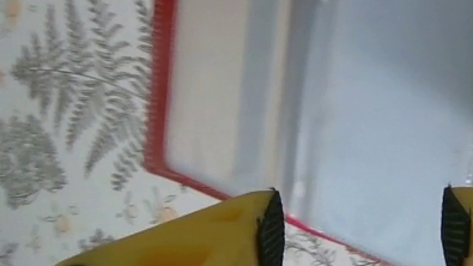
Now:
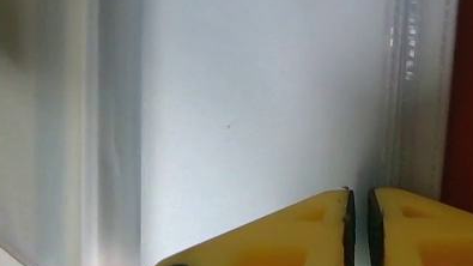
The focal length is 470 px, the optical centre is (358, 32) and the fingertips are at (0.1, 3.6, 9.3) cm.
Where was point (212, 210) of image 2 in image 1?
[355, 169]
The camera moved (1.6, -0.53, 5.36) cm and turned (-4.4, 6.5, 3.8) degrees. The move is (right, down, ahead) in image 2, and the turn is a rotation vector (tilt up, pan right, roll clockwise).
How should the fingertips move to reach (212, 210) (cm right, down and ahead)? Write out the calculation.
In image 1: (355, 169)
Lens distortion: small
With the camera's turn undone = (355, 169) rotated by (4.4, -6.5, -3.8) degrees = (310, 133)
Disparity in x = 310 - 212 = 98 px
Pixels from centre = 310 - 358 = -48 px
Depth = (focal length * move right - pixels from centre * move ahead) / disparity = (470 * 1.6 - (-48) * 5.36) / 98 = (752 - (-257.28)) / 98 = 1009.28 / 98 = 10.3 cm
Right of the camera = (x - centre x) * depth / focal length = (212 - 358) * 10.3 / 470 = -3.2 cm
Down from the camera = (y - centre y) * depth / focal length = (210 - 32) * 10.3 / 470 = 3.9 cm
From the fingertips = (right, down, depth) - fingertips = (-3.2, 3.9, 10.3) - (0.1, 3.6, 9.3) = (-3.3, 0.3, 1.0) cm
Would closing now pinch that exact spot? maybe
